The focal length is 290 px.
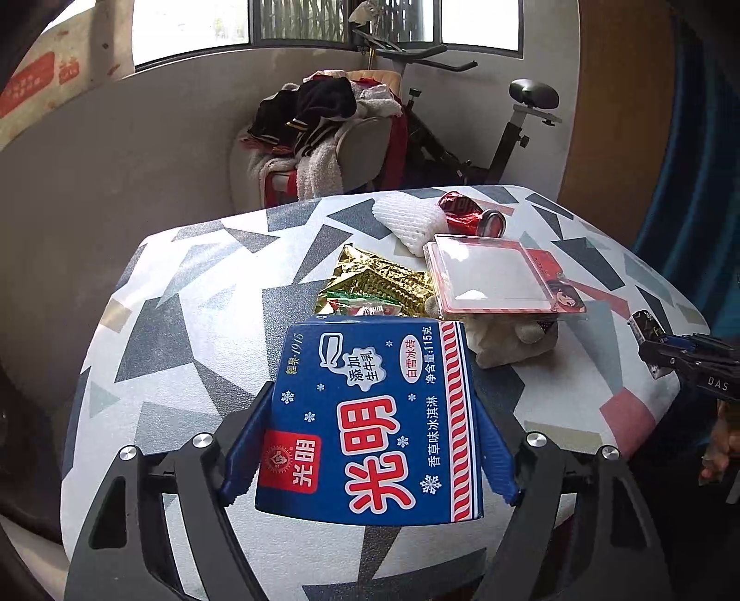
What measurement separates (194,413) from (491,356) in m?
0.259

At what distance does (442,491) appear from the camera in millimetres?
76

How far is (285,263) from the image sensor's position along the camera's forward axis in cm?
35.5

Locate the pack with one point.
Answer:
(648, 328)

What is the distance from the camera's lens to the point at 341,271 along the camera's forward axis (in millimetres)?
274

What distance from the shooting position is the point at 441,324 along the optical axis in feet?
0.388

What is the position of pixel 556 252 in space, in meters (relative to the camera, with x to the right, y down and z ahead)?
(0.302, -0.089, 0.377)

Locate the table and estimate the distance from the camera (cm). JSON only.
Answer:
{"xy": [176, 333], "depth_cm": 26.4}

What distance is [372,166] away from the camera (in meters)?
0.906

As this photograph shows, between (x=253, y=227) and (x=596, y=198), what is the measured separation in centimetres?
85.8

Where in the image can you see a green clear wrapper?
[366,308]

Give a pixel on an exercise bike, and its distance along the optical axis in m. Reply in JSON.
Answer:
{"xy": [509, 125], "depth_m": 0.830}

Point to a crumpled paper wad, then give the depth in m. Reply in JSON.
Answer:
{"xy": [504, 342], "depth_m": 0.222}

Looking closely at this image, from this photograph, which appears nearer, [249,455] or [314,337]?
[249,455]

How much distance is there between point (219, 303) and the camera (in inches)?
11.84

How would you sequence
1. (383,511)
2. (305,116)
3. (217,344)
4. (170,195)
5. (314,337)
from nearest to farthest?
(383,511), (314,337), (217,344), (305,116), (170,195)

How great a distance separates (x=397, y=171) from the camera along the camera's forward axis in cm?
99.8

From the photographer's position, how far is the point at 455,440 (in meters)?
0.087

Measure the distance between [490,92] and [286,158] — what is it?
97.9cm

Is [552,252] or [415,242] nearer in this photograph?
[415,242]

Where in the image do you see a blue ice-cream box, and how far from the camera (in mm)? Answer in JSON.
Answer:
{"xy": [370, 416], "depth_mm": 96}

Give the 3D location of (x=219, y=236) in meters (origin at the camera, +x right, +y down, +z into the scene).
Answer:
(-0.250, -0.119, 0.424)

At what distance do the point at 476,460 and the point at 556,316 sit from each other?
19.3cm
